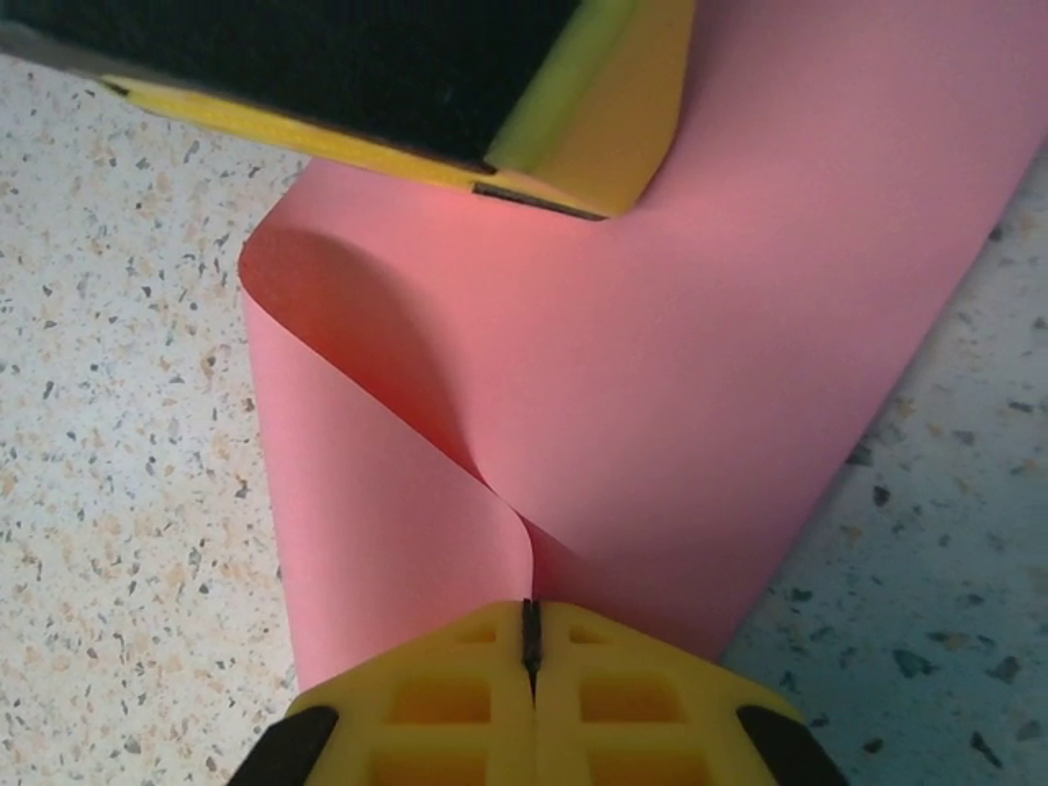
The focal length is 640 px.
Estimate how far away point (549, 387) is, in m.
0.097
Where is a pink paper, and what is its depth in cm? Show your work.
Pixel: (642, 388)
Edge pixels: (254, 363), (937, 311)
Apparent span = √((937 − 254)² + (363 − 311)²) = 685 px
Actual span ≈ 10.6 cm
Depth = focal length × actual span ÷ apparent span = 640 × 10.6 ÷ 685 = 9.9 cm
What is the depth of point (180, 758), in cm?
12.3
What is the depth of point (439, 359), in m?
0.104
